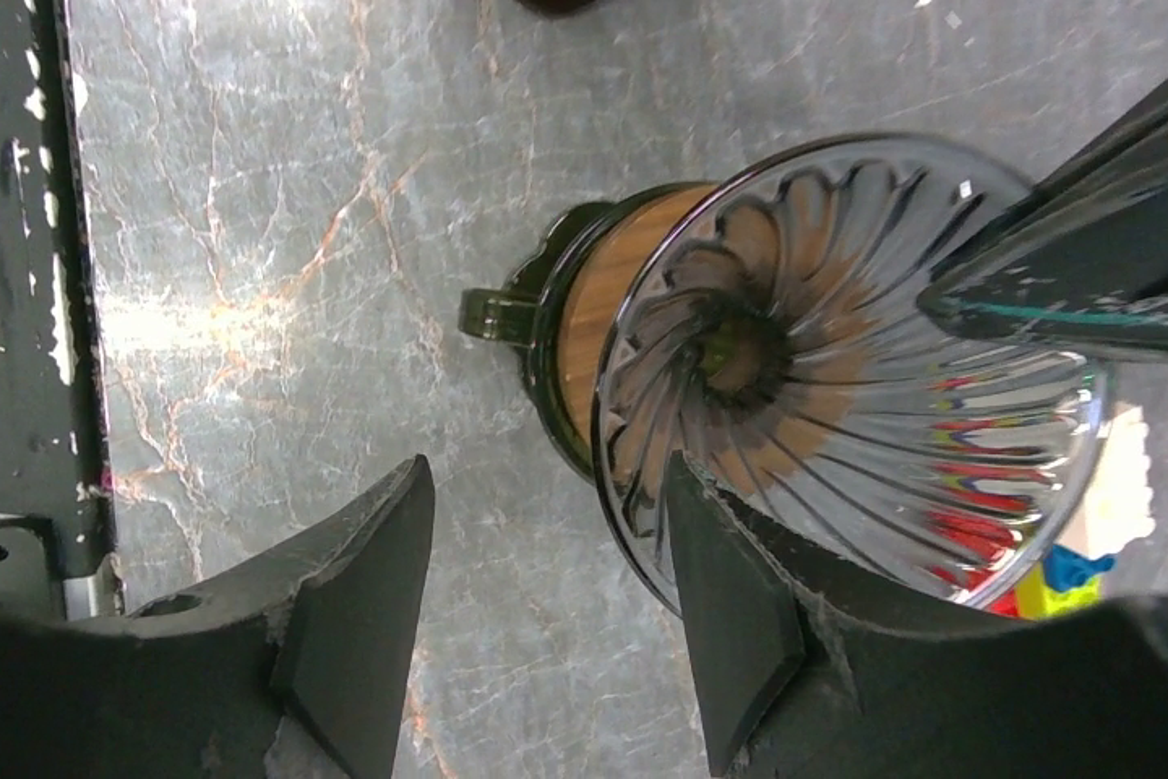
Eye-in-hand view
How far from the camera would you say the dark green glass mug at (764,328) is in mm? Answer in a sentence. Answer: It's about 165 millimeters away.
